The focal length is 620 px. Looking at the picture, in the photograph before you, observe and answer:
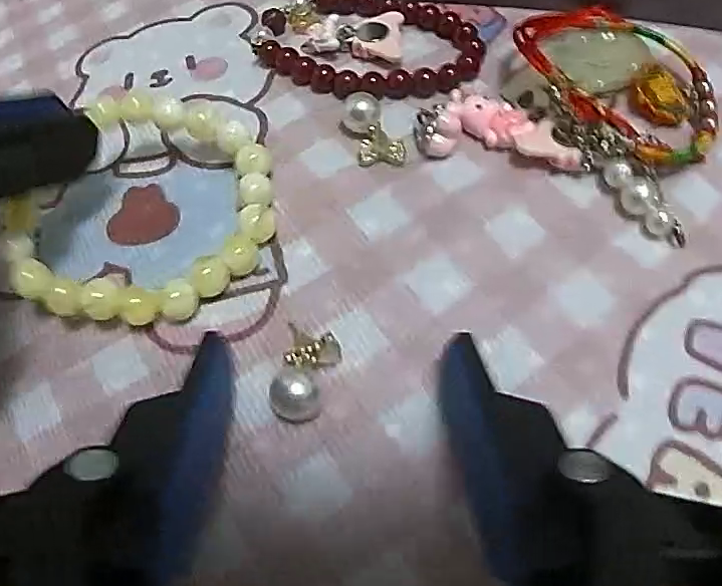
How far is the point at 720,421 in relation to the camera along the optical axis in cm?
11.6

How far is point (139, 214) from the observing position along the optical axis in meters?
0.16

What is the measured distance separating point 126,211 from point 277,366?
0.208ft

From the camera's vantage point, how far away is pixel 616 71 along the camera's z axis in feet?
0.54

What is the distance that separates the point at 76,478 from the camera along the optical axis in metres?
0.08

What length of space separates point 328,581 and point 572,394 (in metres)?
0.06

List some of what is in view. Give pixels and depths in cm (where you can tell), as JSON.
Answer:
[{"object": "pearl earring", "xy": [297, 395], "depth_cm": 12.6}, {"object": "dark red bead bracelet", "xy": [438, 79]}, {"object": "red-and-green cord bracelet", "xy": [609, 64]}, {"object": "pale yellow bead bracelet", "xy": [252, 185]}]

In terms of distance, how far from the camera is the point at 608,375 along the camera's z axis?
0.412 feet

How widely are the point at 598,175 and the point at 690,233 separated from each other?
0.03 meters

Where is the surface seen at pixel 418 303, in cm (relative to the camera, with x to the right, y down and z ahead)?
(1.3, 0.2, 13.8)

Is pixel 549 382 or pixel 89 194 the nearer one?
pixel 549 382

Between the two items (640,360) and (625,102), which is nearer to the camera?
(640,360)

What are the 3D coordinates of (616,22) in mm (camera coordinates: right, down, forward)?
(86, -87, 179)

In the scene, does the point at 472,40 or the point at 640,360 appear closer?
the point at 640,360

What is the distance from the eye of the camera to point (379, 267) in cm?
14.4

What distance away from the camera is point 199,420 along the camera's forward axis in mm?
102

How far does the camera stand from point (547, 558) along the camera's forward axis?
2.81 inches

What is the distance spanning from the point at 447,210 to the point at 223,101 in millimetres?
77
